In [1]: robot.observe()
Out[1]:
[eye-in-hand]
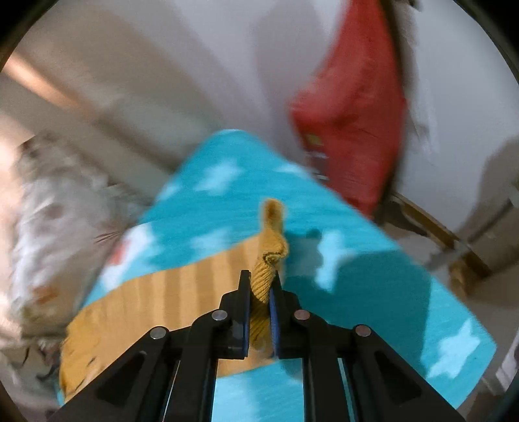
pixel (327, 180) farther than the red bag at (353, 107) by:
14.7 cm
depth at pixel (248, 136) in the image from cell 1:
26.3 cm
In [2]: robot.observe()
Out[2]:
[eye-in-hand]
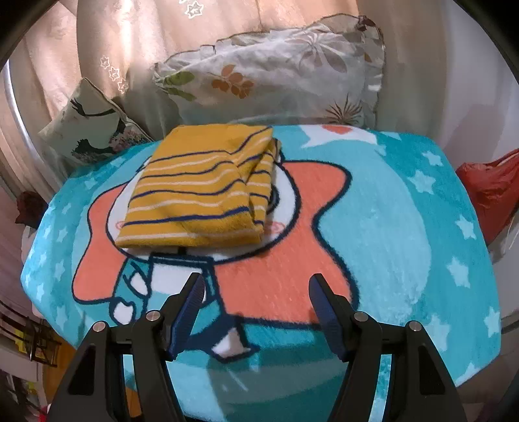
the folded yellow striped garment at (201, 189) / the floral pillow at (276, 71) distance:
25.4 cm
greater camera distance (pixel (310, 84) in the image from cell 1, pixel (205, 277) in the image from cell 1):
Pixel (310, 84) in the image from cell 1
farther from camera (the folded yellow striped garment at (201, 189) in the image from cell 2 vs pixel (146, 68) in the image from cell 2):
Pixel (146, 68) in the image from cell 2
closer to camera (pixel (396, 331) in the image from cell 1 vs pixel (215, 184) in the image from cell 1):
Pixel (396, 331) in the image from cell 1
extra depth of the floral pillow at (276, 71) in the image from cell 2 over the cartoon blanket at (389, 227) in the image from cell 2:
7.3 cm
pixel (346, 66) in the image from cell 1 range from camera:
20.1 cm
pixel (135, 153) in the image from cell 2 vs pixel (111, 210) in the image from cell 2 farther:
Pixel (135, 153) in the image from cell 2
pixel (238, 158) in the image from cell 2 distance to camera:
25.2 cm
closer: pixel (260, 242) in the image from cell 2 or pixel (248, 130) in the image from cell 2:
Pixel (260, 242) in the image from cell 2
